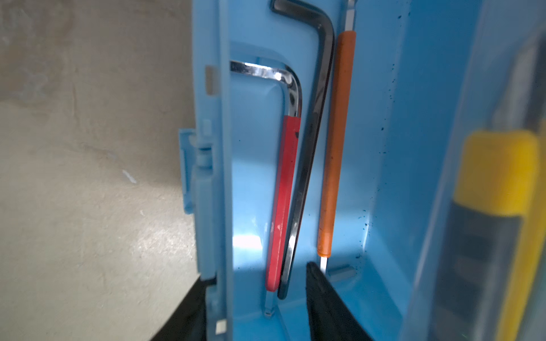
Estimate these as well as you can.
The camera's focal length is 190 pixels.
<question>How far is point (136, 73) from me, looking through this camera? Measure in centimeters.</question>
<answer>It's 10.5 centimetres away.</answer>
<question>Is the distance from the camera to point (246, 301) smaller than the distance from the camera to point (270, 42)? Return a boolean.</question>
<answer>False</answer>
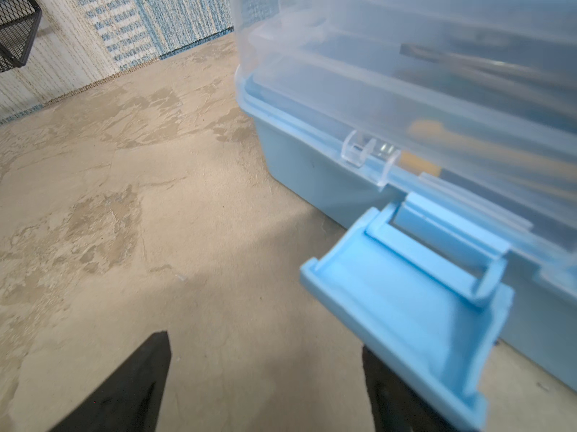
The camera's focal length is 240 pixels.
<question>How far is point (311, 327) from me, looking through this camera? Measure in centimeters.</question>
<answer>It's 14.3 centimetres away.</answer>
<question>Is the distance from the camera to point (477, 288) smaller than the distance from the camera to point (530, 352)? Return a boolean.</question>
<answer>True</answer>
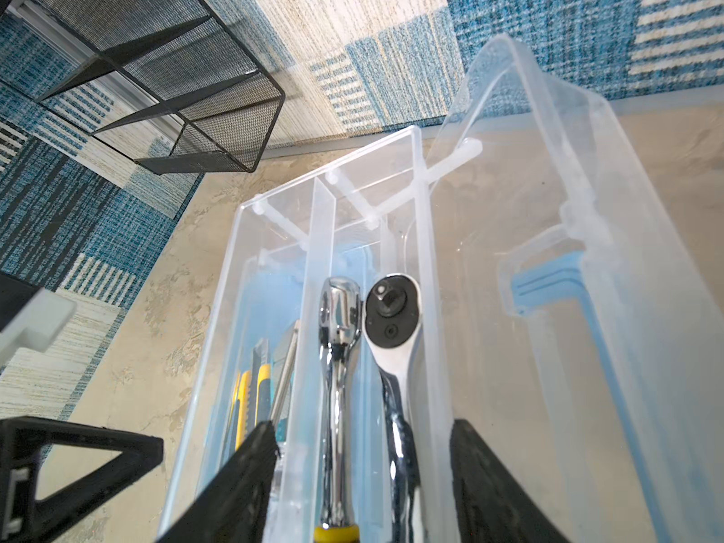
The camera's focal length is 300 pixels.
<question>How far is point (539, 428) from me, looking through this camera? Measure in centimeters.</question>
<answer>It's 20.7 centimetres away.</answer>
<question>Is the distance from the camera to point (313, 478) smaller than the distance from the camera to point (192, 295)? Return a boolean.</question>
<answer>True</answer>
